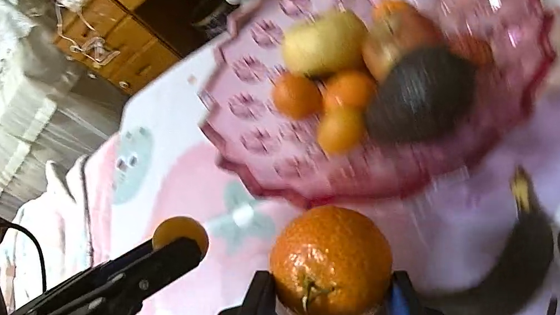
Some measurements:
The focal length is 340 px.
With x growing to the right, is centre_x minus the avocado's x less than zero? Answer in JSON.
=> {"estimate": "yes"}
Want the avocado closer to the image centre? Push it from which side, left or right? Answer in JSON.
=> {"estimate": "right"}
